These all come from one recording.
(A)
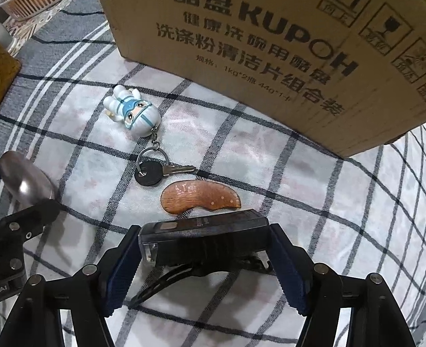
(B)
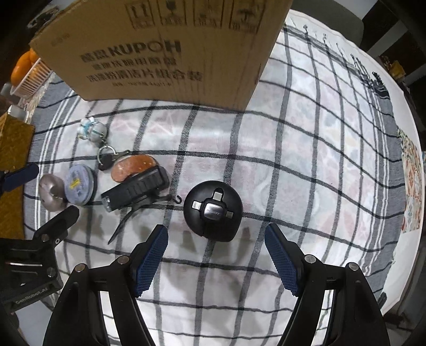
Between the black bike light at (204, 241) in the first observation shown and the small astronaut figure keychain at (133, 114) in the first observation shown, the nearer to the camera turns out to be the black bike light.
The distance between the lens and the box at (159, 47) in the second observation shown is 84 millimeters.
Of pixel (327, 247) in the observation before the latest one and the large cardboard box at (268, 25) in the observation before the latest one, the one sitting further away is pixel (327, 247) in the observation before the latest one.
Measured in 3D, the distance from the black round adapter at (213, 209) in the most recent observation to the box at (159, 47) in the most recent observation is 139 millimeters.
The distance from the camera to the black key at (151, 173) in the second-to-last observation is 145 millimeters.
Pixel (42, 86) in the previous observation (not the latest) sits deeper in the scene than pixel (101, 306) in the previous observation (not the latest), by 97 millimeters.
